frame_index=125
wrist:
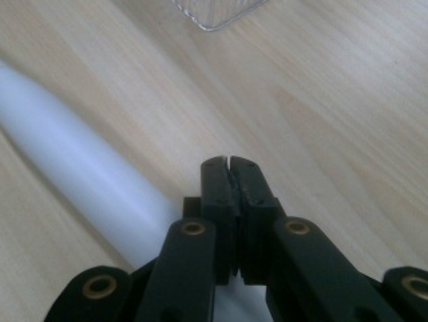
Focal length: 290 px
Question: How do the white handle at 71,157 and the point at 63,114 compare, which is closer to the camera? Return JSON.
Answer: {"result": "white handle at 71,157"}

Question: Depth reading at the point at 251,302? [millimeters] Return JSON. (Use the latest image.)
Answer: {"result_mm": 88}

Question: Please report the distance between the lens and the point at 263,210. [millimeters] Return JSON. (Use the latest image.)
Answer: {"result_mm": 76}

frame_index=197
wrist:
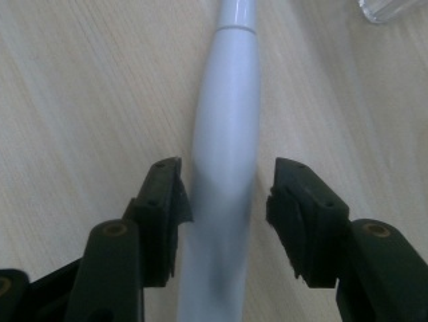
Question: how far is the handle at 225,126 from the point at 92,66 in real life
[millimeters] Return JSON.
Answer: {"result_mm": 66}

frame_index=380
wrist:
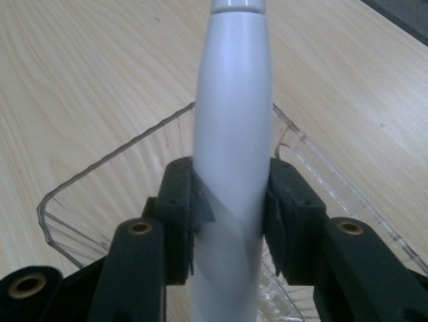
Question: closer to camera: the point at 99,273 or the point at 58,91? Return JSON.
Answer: {"result": "point at 99,273"}

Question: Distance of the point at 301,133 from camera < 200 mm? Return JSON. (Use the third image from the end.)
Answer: {"result": true}

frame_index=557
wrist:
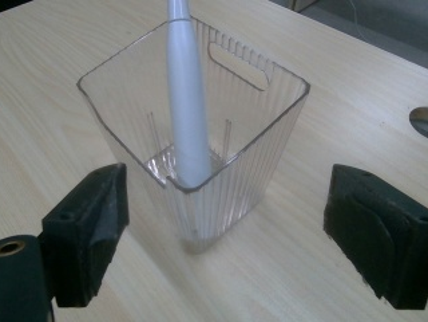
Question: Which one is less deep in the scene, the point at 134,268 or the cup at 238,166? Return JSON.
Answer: {"result": "cup at 238,166"}

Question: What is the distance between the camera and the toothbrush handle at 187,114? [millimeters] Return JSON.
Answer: {"result_mm": 186}

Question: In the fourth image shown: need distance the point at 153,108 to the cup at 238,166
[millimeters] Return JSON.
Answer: {"result_mm": 111}

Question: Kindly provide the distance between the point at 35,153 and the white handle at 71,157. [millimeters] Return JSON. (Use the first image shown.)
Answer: {"result_mm": 33}

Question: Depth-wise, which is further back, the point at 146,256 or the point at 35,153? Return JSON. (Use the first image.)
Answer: {"result": "point at 35,153"}

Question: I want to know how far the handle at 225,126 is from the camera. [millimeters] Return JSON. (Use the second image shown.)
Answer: {"result_mm": 91}

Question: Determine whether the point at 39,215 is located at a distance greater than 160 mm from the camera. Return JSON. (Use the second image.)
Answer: {"result": false}

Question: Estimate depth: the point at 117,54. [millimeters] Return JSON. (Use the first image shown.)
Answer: {"result_mm": 143}

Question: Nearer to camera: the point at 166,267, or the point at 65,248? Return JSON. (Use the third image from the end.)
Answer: {"result": "point at 166,267"}

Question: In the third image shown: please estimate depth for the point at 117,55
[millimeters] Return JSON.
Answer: {"result_mm": 263}

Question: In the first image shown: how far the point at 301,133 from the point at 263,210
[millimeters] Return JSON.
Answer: {"result_mm": 73}

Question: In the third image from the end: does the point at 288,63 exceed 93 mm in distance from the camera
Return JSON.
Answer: {"result": true}

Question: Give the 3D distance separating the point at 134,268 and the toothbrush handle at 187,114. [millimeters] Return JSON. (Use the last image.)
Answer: {"result_mm": 119}

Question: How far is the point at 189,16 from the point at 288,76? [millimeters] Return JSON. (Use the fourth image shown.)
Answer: {"result_mm": 76}

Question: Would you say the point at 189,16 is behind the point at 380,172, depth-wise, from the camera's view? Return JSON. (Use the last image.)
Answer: {"result": false}

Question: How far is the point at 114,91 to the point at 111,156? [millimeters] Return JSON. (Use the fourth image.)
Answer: {"result_mm": 90}

